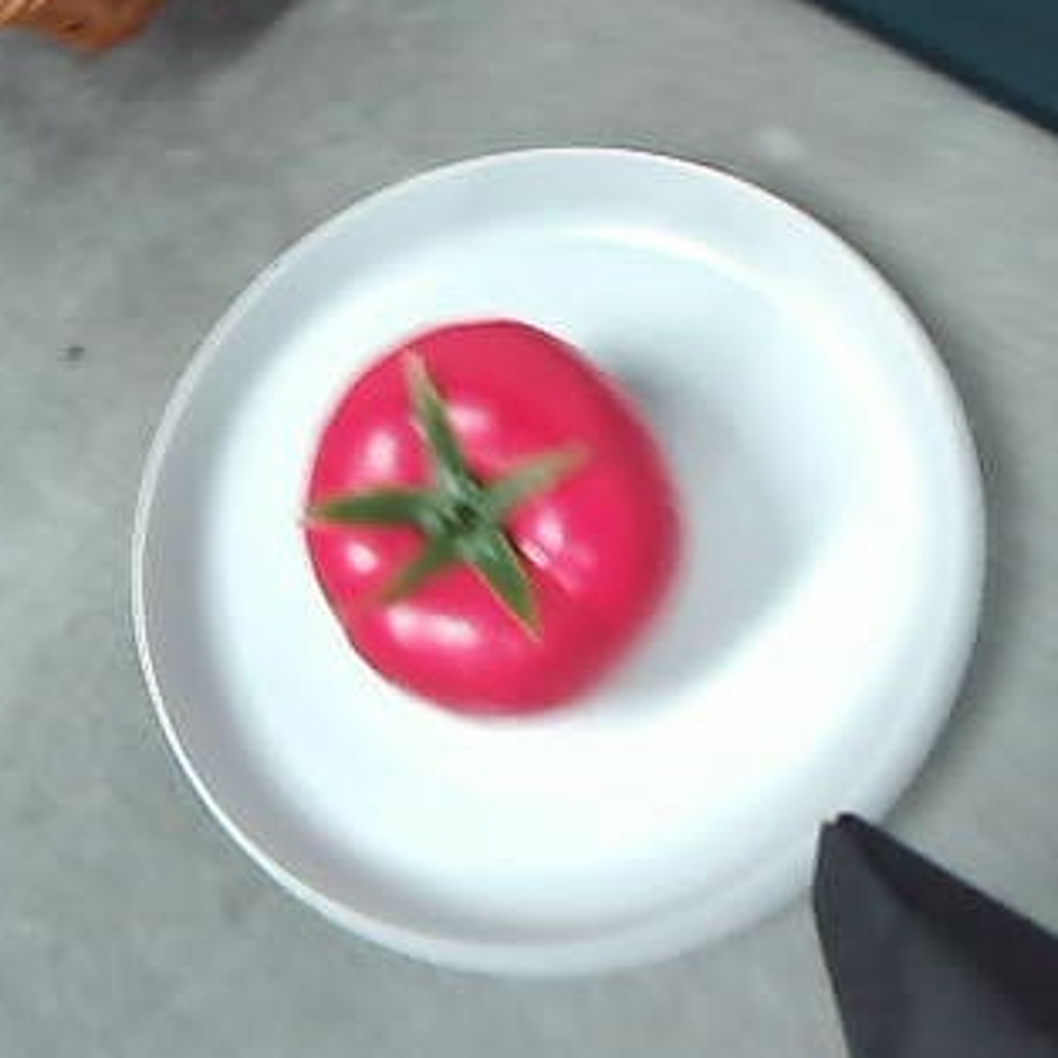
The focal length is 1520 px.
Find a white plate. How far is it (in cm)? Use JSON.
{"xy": [610, 829], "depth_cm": 32.2}
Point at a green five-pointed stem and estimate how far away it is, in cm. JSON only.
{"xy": [458, 508], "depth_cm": 29.0}
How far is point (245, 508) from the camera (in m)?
0.37
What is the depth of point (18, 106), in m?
0.44
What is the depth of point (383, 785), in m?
0.34
